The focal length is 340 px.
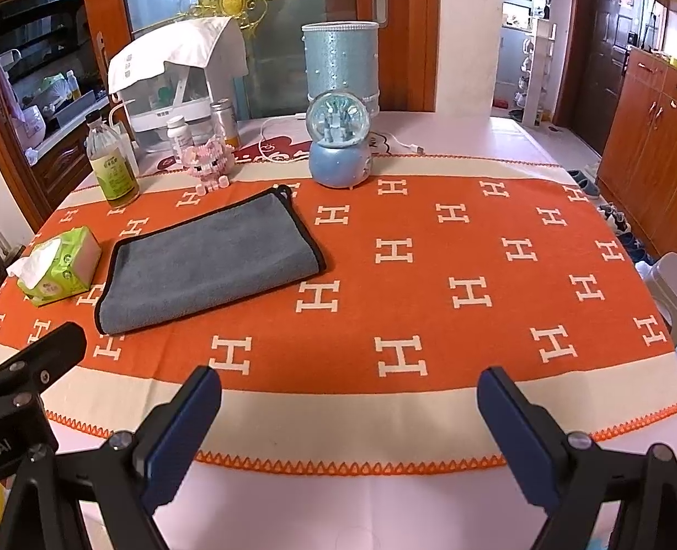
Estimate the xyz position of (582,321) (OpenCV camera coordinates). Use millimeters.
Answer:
(290, 56, 324)

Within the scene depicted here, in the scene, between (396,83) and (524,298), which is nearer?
(524,298)

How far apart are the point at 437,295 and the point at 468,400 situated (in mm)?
128

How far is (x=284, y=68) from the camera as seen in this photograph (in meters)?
0.750

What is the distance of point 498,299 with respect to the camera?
0.360 m

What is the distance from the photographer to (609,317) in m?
0.322

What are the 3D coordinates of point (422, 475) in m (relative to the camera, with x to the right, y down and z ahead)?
(0.070, 0.169, 0.241)

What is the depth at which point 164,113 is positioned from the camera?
63.4 centimetres

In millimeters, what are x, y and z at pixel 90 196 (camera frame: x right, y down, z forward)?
(-582, -182, 618)

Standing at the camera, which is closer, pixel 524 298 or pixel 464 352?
pixel 464 352

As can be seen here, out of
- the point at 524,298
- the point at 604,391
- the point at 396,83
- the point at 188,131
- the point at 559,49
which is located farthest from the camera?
the point at 559,49

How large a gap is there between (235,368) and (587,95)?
11.192 ft

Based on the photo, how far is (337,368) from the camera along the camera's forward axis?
0.319 metres

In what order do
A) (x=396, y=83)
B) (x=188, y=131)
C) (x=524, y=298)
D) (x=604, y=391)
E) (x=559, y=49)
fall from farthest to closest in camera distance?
(x=559, y=49), (x=396, y=83), (x=188, y=131), (x=524, y=298), (x=604, y=391)

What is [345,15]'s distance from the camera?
63.4 centimetres

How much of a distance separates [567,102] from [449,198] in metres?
3.108

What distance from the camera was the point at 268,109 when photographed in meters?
0.836

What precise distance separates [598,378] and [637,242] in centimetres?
178.8

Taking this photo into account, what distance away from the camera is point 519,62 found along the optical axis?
243.2 cm

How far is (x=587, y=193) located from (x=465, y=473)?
2.172 metres

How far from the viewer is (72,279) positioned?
1.249 ft

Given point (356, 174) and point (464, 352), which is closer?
point (464, 352)

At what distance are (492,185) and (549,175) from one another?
15.3cm
